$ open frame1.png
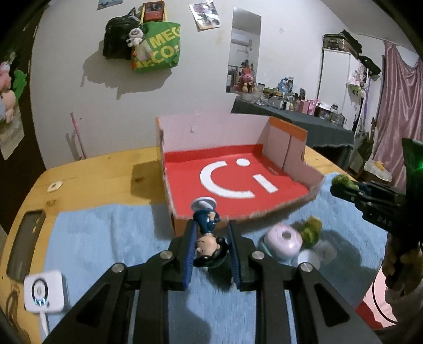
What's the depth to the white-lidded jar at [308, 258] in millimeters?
168
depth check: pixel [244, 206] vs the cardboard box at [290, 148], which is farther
cardboard box at [290, 148]
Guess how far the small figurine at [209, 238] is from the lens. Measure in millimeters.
107
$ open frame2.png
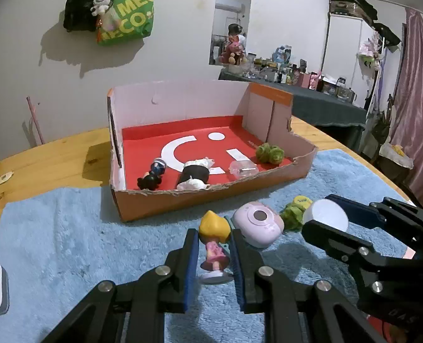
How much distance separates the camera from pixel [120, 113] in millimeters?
306
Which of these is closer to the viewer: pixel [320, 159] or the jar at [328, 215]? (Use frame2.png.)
jar at [328, 215]
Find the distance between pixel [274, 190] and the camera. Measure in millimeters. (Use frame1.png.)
292
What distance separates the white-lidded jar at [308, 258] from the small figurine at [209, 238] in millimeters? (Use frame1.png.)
153
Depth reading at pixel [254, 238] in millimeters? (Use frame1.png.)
210
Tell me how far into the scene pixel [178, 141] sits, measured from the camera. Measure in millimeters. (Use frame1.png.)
336
